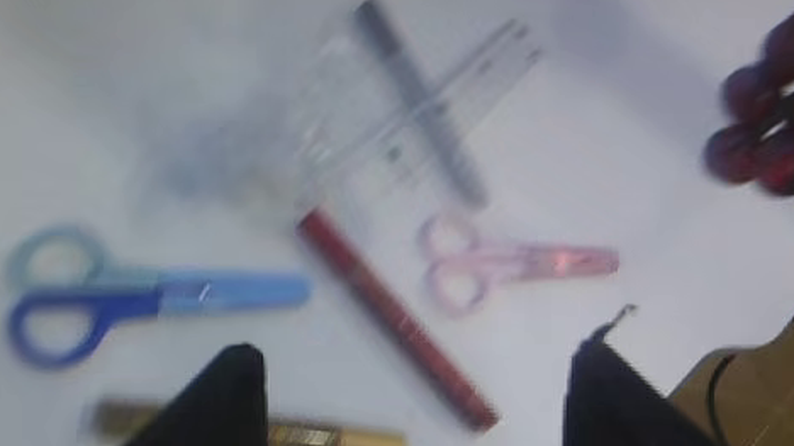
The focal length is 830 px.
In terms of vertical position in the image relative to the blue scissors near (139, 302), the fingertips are further down.
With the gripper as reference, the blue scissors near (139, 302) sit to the left.
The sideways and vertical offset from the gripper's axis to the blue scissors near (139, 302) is 111 mm left and 97 mm down.
